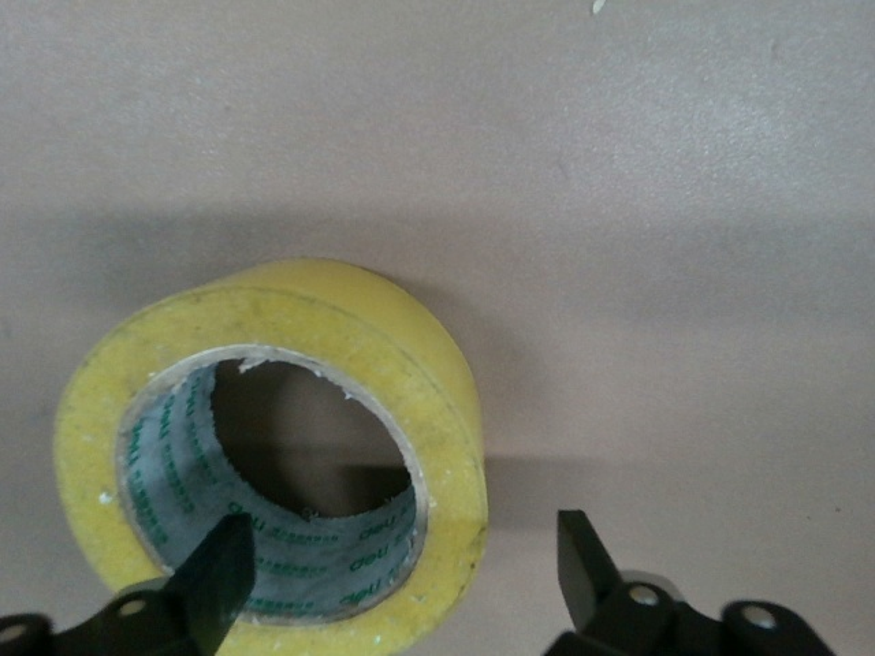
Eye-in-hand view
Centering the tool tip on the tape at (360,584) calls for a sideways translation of 0.012 m left.
